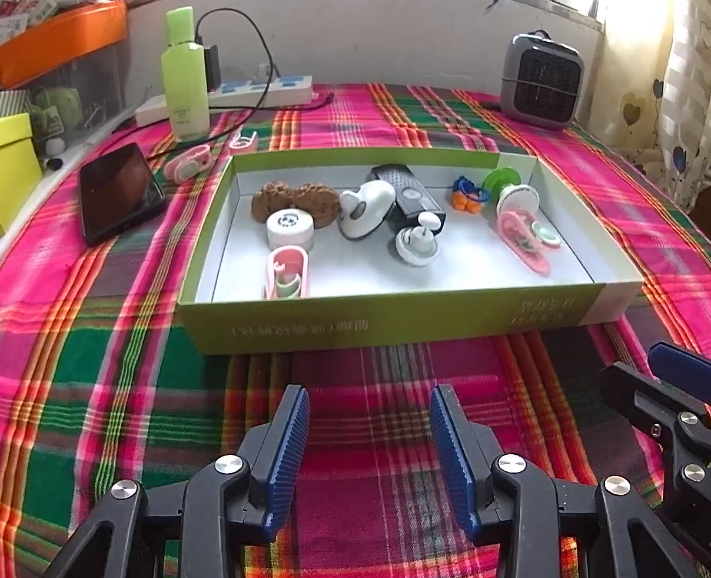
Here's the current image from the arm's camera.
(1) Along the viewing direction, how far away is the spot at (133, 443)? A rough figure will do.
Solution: 0.13 m
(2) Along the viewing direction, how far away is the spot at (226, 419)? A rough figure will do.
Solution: 0.14 m
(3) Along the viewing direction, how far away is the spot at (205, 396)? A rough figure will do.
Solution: 0.15 m
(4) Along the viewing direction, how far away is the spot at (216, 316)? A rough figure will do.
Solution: 0.14 m
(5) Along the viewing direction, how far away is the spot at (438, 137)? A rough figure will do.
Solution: 0.35 m
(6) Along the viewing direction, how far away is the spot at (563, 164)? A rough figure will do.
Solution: 0.34 m
